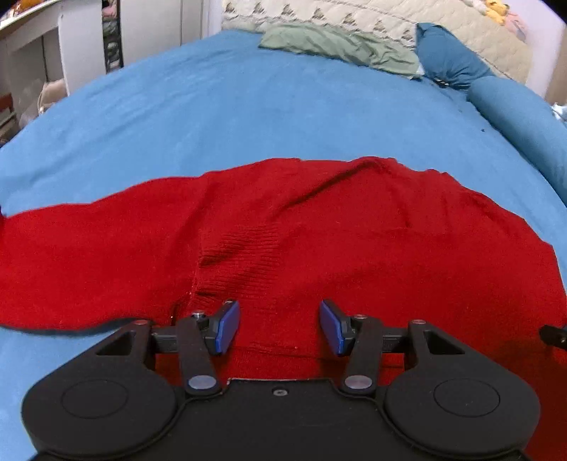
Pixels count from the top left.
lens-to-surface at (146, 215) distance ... 18.3 cm.
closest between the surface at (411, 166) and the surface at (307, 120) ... The surface at (411, 166).
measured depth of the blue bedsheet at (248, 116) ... 31.9 cm.
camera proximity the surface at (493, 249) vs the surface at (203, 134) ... The surface at (493, 249).
